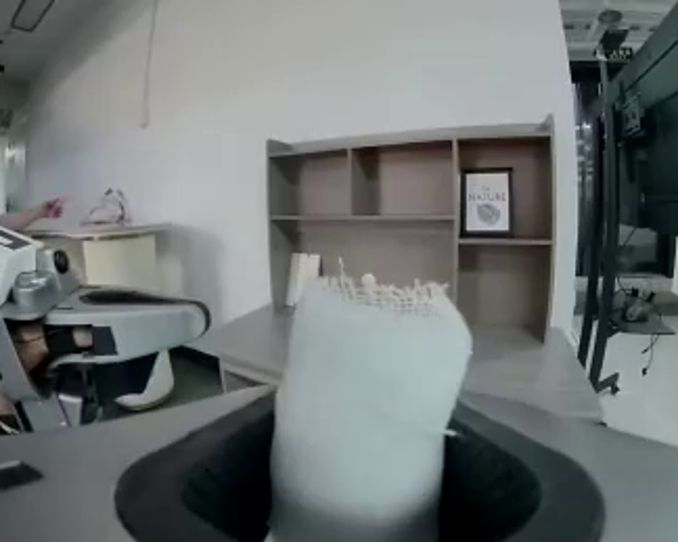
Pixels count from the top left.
[request] Determine whether point (346, 419) or point (218, 287) is closer to the camera.
[reply] point (346, 419)
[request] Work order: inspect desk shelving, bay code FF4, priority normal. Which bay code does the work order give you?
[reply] Bay code FF4
[request] Are the camera and the white roll at pixel (367, 379) more than 4 inches apart?
[reply] no
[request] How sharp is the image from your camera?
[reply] Rather soft and slightly blurry
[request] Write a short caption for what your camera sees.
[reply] A pale cloth-like object with a frayed edge stands in front of a desk with a shelving unit in an office-like room.
[request] what is distance of point (545, 101) to the camera
Measure in inches.
[reply] 28.9 inches
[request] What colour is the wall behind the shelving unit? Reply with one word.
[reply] White
